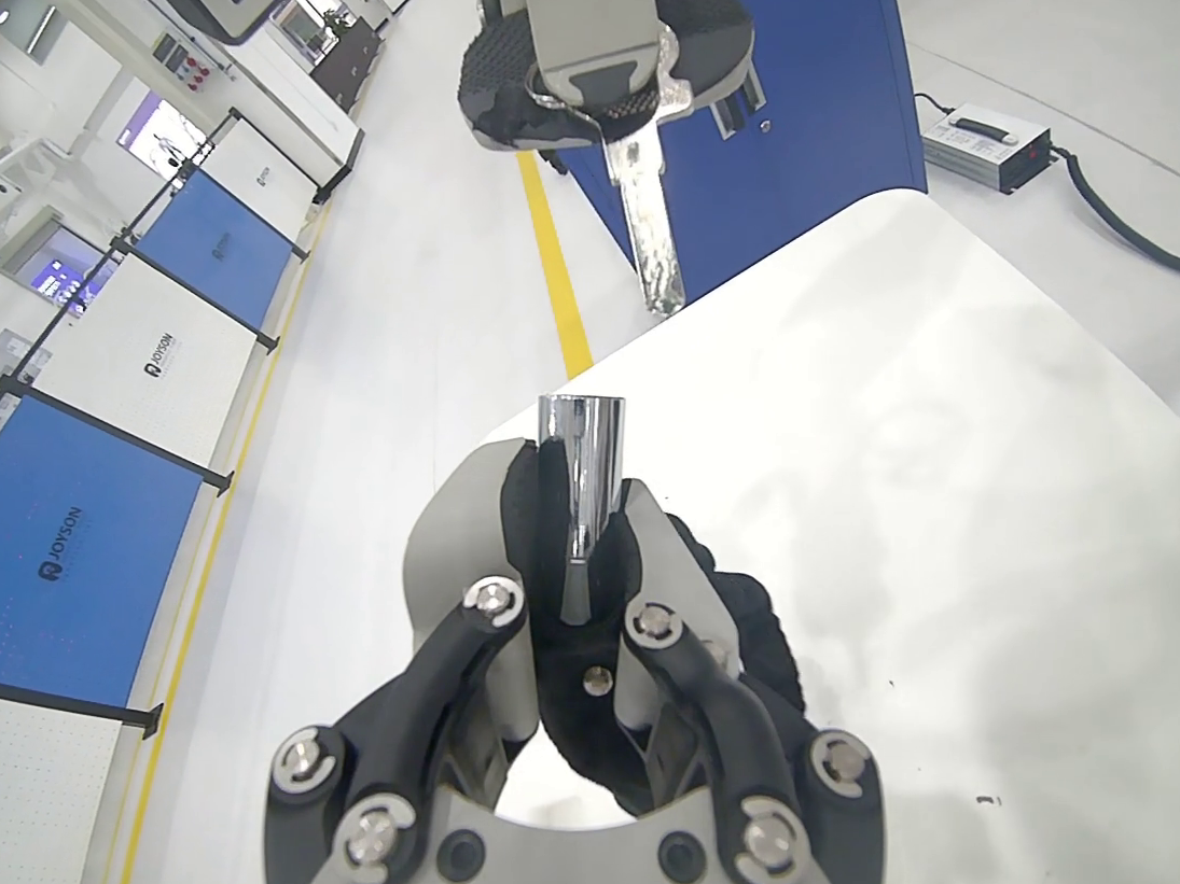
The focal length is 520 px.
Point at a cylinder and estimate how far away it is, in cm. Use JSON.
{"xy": [587, 426], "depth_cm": 10.7}
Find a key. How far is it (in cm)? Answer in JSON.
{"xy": [635, 158], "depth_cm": 9.5}
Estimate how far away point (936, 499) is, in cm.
36.3
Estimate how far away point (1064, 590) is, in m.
0.297
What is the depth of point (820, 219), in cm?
109.4
